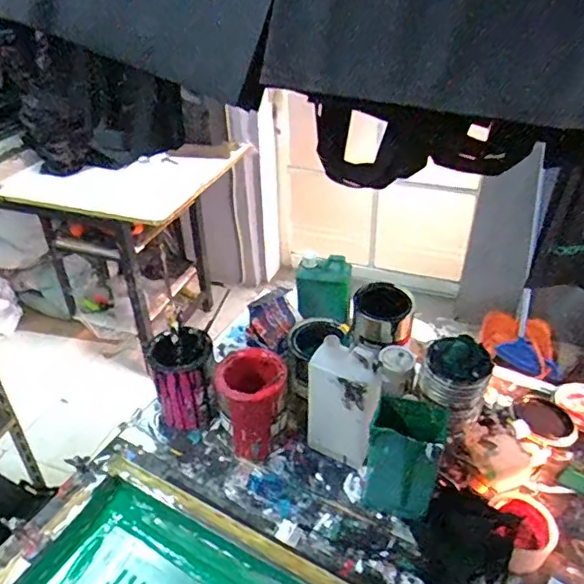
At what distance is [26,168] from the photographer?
203.7 cm

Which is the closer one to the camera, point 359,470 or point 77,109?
point 359,470

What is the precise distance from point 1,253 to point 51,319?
1.510ft

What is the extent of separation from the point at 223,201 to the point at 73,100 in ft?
2.576

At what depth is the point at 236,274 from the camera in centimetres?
270.7

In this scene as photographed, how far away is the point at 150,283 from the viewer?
7.200 feet

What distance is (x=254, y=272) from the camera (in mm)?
2766

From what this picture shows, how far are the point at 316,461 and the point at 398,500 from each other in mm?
157

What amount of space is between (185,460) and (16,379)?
1.639 m

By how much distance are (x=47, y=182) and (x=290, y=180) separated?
1.088 m

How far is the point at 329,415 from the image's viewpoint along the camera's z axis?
811mm

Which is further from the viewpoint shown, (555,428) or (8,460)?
(8,460)

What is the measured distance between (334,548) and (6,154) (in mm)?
1910

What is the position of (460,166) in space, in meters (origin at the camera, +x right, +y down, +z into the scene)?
(0.235, -0.175, 0.754)

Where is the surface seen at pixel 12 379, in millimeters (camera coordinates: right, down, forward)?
(-1160, 364, 2206)

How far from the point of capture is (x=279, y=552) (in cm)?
73.1

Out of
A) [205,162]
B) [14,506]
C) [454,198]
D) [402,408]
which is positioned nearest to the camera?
[402,408]

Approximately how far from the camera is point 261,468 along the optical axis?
0.863 meters

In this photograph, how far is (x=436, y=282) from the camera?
2517 millimetres

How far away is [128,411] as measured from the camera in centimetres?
231.0

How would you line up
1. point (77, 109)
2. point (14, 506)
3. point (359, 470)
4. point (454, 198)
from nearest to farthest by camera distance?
point (359, 470) → point (14, 506) → point (77, 109) → point (454, 198)

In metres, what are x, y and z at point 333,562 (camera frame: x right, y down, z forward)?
(0.059, 0.388, 0.761)

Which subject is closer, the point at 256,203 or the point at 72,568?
the point at 72,568
